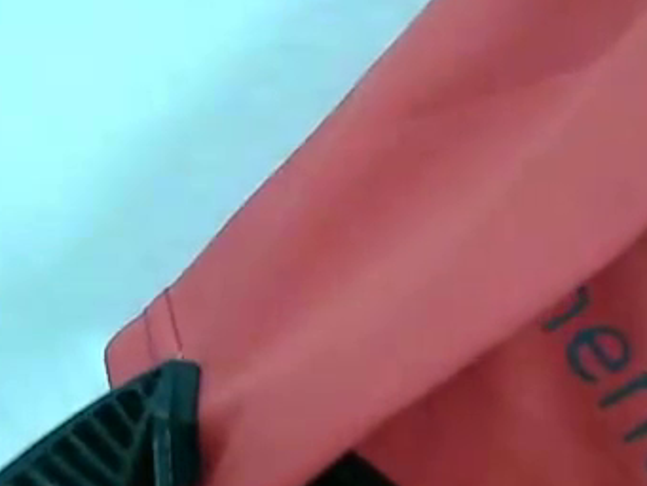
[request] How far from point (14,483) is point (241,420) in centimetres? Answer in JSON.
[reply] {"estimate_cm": 3.1}
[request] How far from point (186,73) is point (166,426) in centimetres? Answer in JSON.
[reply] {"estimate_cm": 10.7}
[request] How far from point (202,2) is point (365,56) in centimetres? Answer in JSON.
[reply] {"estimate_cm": 3.9}
